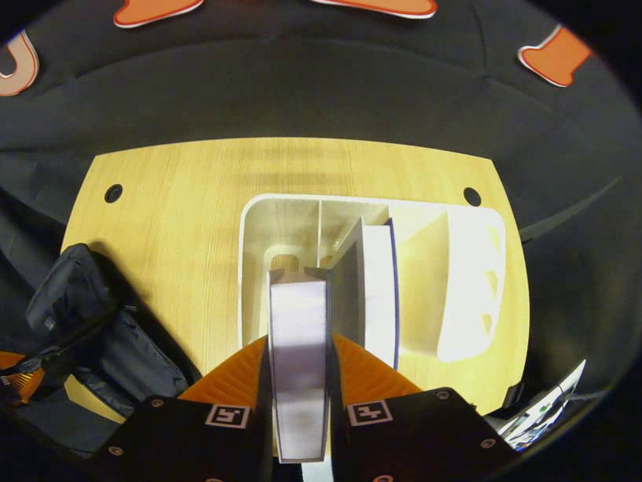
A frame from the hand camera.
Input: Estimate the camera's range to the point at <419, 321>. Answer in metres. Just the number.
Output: 0.348
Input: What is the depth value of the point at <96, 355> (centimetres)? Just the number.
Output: 28.4
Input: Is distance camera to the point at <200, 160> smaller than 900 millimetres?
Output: Yes
